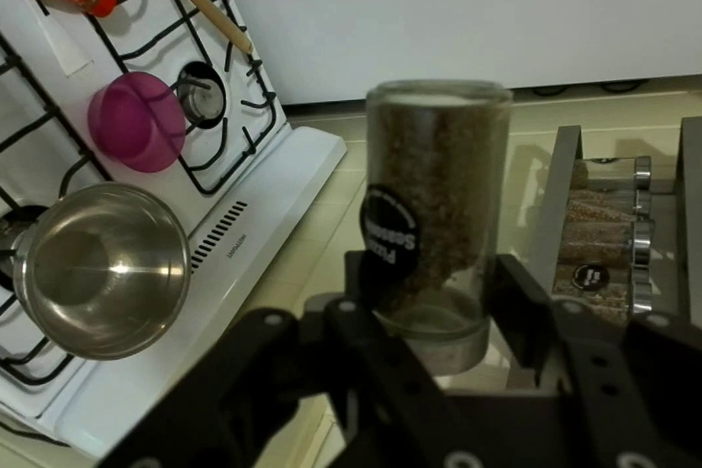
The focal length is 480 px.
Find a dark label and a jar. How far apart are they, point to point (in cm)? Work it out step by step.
Dark label: pixel (386, 216), depth ≈ 13.9 cm
Jar: pixel (436, 119), depth ≈ 12.3 cm
Gap in the image plane ≈ 2.7 cm
Depth gap = 13.9 - 12.3 = 1.6 cm
Distance = √(gap in the image plane² + depth gap²) = √(2.7² + 1.6²) = 3.1 cm
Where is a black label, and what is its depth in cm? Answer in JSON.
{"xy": [589, 280], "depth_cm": 46.9}
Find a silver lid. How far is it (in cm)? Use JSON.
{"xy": [642, 162], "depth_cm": 55.7}
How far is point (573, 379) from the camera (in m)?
0.092
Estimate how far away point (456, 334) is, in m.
0.144
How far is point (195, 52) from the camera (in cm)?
72.0
